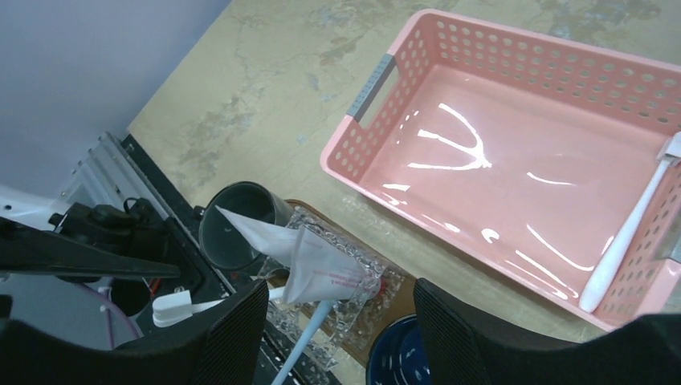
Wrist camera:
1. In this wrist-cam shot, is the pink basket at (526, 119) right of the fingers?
Yes
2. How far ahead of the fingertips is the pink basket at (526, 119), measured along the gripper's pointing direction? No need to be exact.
Roughly 25 centimeters
